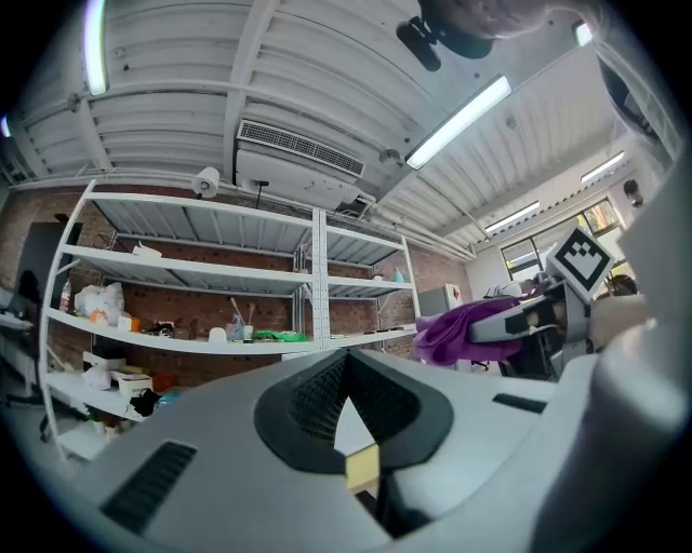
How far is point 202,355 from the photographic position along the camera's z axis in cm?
102.8

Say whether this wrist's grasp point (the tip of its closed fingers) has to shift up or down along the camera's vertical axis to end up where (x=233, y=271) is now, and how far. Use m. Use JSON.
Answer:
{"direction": "up", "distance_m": 0.060}

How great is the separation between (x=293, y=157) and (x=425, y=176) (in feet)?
5.81

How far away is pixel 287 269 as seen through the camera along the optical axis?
1.66 meters

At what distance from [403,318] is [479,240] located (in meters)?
3.88

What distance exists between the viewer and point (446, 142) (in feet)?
3.71

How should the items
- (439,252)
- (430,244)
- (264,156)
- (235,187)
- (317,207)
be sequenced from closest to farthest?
(264,156), (235,187), (317,207), (430,244), (439,252)

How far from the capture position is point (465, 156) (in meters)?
1.60

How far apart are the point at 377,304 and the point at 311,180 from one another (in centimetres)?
165.4

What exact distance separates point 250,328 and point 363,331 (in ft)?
4.28

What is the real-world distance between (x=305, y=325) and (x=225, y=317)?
0.76 meters

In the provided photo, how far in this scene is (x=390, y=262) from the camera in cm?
259.4

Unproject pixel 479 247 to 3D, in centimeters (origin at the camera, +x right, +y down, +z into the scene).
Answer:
(406.7, -76.3, 414.0)

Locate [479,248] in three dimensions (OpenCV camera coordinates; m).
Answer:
(4.067, -0.730, 4.142)

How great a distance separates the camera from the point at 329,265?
1957 millimetres

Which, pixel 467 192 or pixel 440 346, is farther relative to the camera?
pixel 467 192

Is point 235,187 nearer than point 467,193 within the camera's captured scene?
Yes

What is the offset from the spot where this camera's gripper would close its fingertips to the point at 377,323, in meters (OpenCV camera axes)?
(0.410, 0.613, 1.955)

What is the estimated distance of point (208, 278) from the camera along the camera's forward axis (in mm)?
951

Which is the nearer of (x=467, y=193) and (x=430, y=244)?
(x=467, y=193)

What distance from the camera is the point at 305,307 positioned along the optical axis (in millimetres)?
1634

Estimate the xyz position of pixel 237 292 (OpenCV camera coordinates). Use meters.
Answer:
(-0.952, 0.170, 1.275)

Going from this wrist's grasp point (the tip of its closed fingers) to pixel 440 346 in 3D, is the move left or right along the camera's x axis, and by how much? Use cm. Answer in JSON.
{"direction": "right", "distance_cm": 10.4}

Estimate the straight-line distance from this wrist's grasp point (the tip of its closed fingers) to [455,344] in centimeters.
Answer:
13.7

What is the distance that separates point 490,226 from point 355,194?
115.22 inches

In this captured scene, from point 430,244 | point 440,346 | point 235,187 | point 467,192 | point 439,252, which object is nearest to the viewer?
point 440,346

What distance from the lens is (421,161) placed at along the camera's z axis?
1.37 metres
